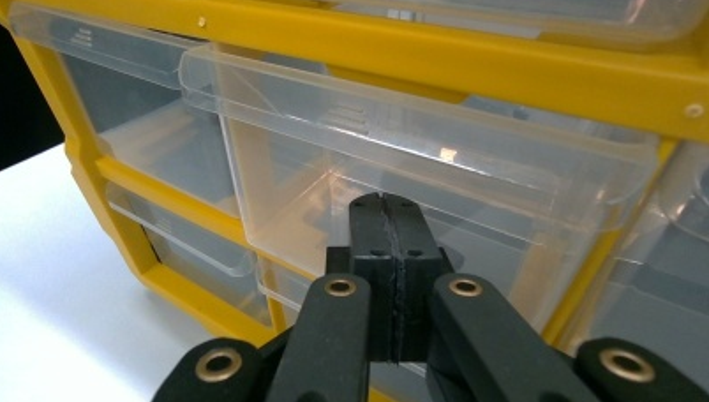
Question: Checking: how far is the point at [191, 140] from my camera right now?
Answer: 0.163 m

Question: Determine the distance from the point at [191, 140] to the point at [385, 207].
Answer: 0.101 m

Question: Is it the point at [487, 30] or the point at [385, 207] that's closer to the camera?
Answer: The point at [487, 30]

